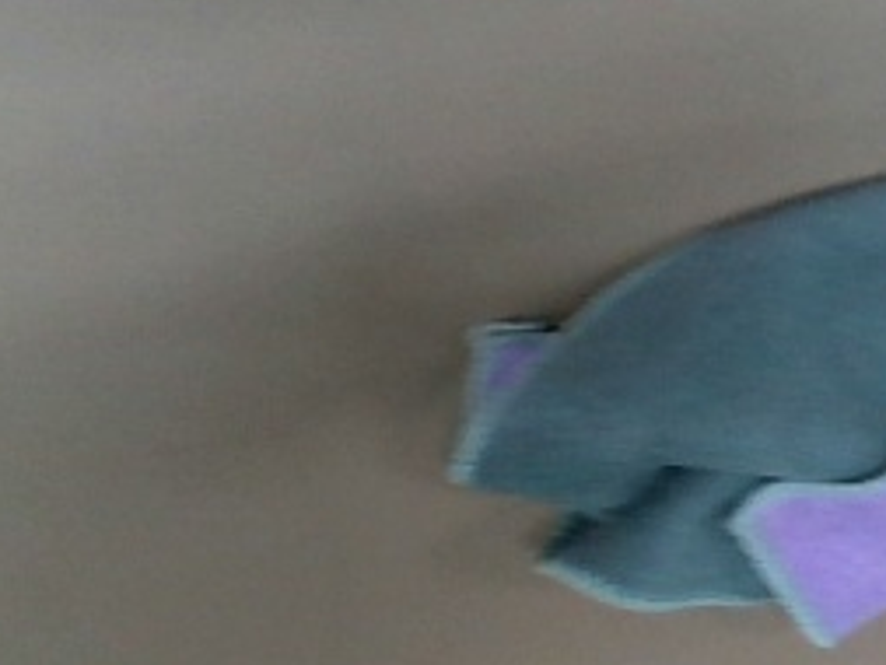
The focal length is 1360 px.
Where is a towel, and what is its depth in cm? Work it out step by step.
Position in the image: (814, 404)
Edges: (693, 238), (838, 640)
Size in pixels = sqrt((838 - 693)^2 + (640 - 238)^2) = 427 px
Physical size ≈ 13.4 cm
Distance from the camera = focal length * physical size / size in pixels = 1360 * 13.4 / 427 = 42.7 cm
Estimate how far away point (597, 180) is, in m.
0.396
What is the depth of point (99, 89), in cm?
38.6
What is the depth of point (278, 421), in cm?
42.1
